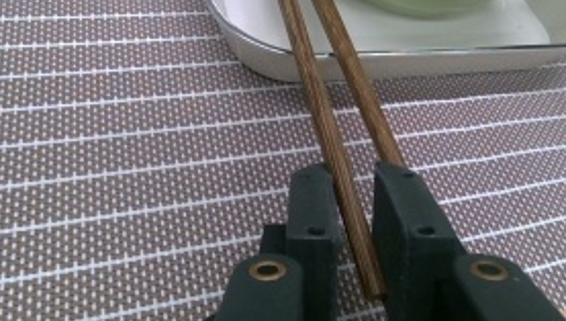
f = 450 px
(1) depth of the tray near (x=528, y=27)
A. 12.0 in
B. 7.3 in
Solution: B.
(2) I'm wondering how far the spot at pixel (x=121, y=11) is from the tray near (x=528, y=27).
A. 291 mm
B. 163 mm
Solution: B.
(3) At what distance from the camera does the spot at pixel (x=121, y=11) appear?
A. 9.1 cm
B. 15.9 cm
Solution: B.
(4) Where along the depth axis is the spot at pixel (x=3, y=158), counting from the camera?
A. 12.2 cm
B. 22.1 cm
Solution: A.
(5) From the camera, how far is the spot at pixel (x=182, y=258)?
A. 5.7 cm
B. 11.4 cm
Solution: B.
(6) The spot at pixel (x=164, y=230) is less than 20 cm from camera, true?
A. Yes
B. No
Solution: A.
